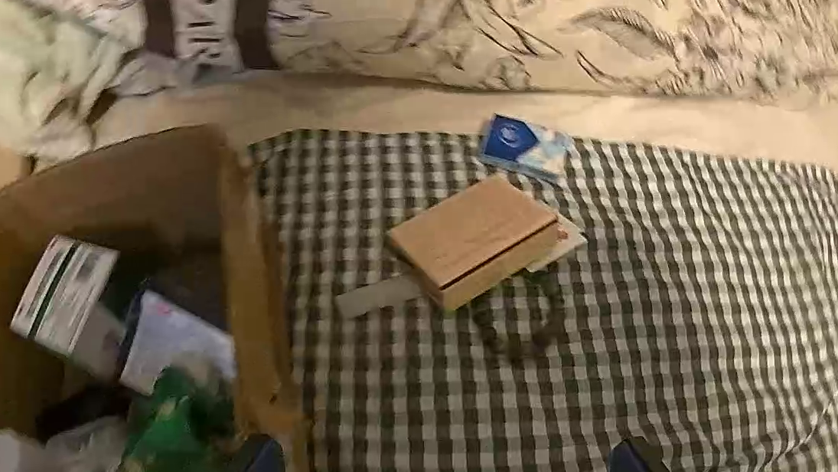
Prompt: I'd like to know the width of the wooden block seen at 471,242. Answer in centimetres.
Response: about 7.3 centimetres

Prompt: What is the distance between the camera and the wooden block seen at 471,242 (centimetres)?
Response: about 32.2 centimetres

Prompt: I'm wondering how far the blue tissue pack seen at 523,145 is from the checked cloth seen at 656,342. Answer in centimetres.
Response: about 20.2 centimetres

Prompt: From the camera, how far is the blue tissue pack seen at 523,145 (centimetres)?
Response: about 39.6 centimetres

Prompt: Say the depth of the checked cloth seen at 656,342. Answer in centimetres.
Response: about 33.0 centimetres

